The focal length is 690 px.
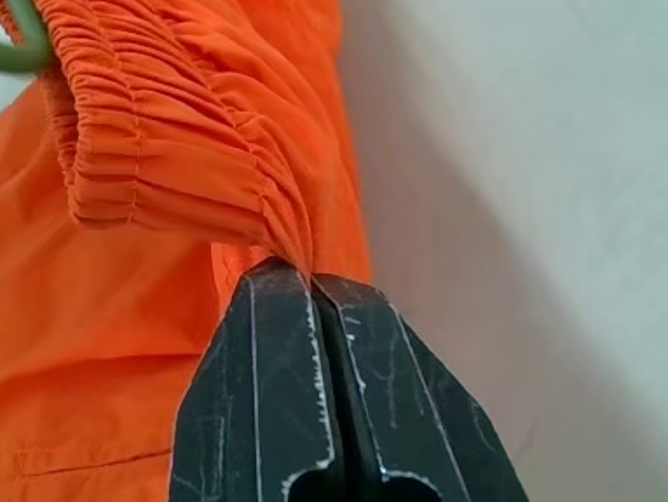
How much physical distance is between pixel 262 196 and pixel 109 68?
0.089ft

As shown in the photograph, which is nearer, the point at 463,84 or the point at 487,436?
the point at 487,436

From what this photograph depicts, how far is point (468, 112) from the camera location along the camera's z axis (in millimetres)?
198

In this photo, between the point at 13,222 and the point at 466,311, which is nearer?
the point at 466,311

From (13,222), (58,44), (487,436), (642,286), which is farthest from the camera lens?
(13,222)

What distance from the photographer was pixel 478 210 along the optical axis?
0.180m

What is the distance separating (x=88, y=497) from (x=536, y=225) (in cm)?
12.5

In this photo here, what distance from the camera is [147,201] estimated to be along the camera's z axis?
0.092 m

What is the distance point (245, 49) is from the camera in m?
0.109

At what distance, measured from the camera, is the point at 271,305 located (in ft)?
0.247

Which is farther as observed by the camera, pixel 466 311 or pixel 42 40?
pixel 466 311

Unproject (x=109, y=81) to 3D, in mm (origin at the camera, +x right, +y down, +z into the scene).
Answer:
(-30, -23, 89)

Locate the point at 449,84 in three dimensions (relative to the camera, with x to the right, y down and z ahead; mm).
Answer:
(33, -49, 206)

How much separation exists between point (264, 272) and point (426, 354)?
0.077 feet

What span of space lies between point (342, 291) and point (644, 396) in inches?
3.33

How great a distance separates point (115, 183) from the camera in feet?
0.293

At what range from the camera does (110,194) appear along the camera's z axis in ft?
0.295

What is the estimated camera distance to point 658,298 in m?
0.147

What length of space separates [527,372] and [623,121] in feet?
0.217

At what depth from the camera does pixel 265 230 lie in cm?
9.5

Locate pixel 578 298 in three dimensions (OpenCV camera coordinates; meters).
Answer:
(0.052, 0.010, 0.155)

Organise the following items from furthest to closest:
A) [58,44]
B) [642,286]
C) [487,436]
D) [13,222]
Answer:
[13,222]
[642,286]
[58,44]
[487,436]

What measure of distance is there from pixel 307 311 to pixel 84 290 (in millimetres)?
143
